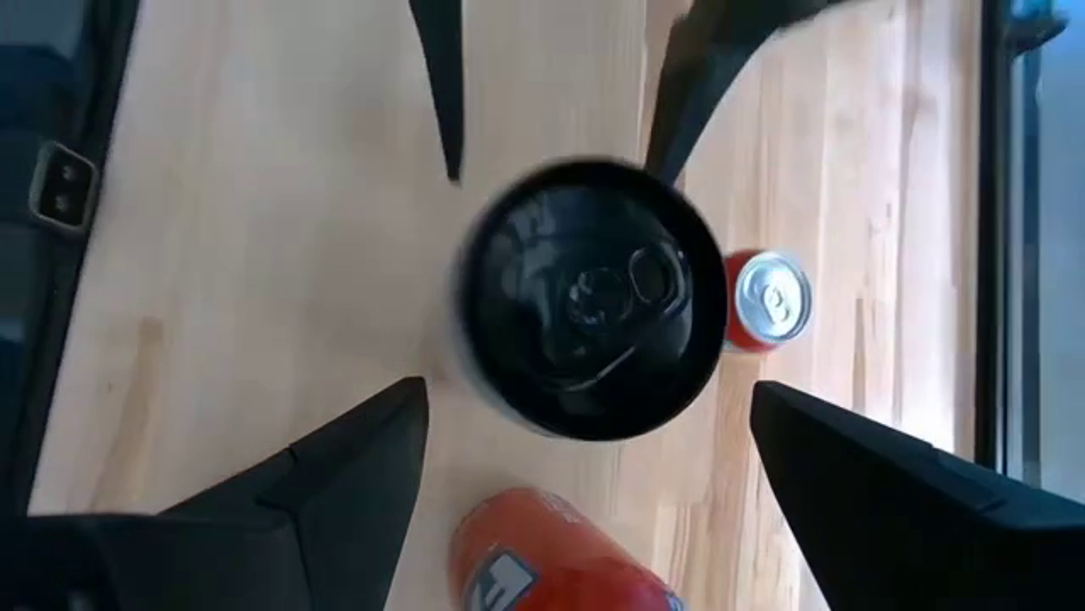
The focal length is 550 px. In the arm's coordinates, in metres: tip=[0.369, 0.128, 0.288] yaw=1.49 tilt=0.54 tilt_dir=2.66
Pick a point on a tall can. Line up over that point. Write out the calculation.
Tall can: at (767, 277)
Going straight down, the gripper lands at: (473, 386)
Offset right in the image ≈ 0.161 m
Offset up in the image ≈ 0.064 m
Image right, in the arm's axes = (cos(yaw), sin(yaw)) = (cos(1.49), sin(1.49)) = (0.081, 0.997)
Image up, in the arm's axes = (-sin(yaw), cos(yaw)) = (-0.997, 0.081)
Move = offset right × image right + offset up × image up = 0.161 × (0.081, 0.997) + 0.064 × (-0.997, 0.081) = (-0.051, 0.166) m
New position = tip + move = (0.369, 0.128) + (-0.051, 0.166) = (0.318, 0.294) m
Length of the move = √((-0.051)² + 0.166²) = 0.174 m
Lined up before moving (within 0.02 m)? 0.174 ≥ 0.02, so no
